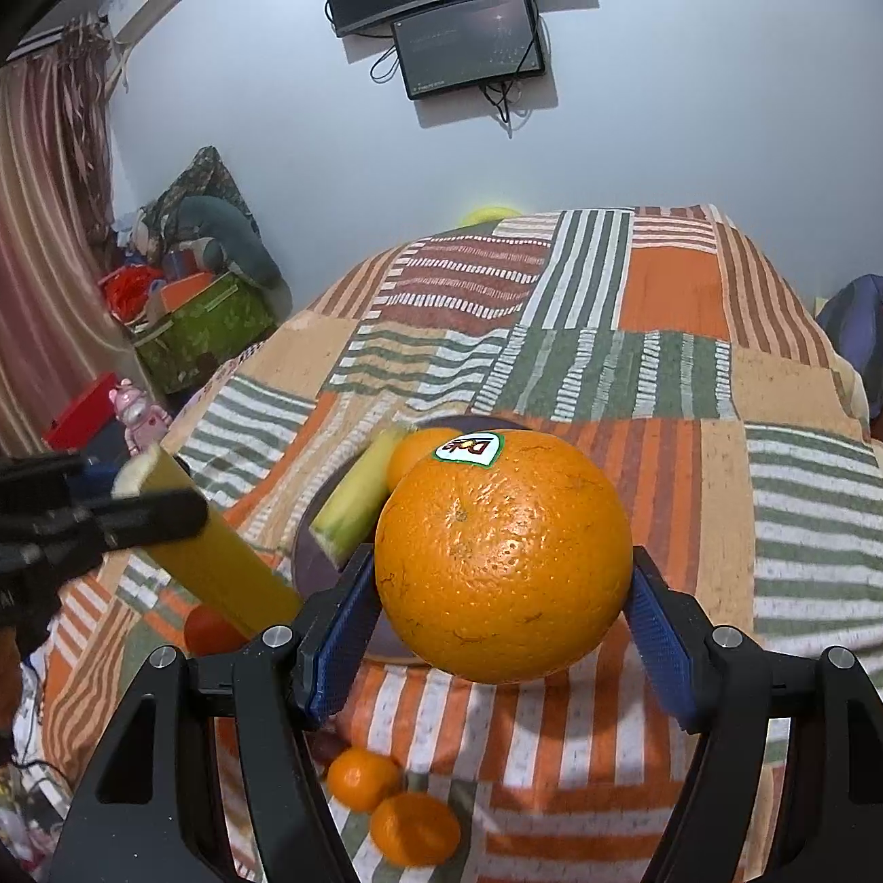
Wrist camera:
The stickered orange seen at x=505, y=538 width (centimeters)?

6.3

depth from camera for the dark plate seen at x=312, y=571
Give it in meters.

0.253

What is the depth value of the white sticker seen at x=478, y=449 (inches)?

4.0

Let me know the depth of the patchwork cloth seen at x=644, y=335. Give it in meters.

0.375

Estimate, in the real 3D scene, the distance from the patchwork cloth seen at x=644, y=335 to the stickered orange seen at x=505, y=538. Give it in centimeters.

34.4

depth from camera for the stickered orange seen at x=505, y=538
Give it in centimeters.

8.7

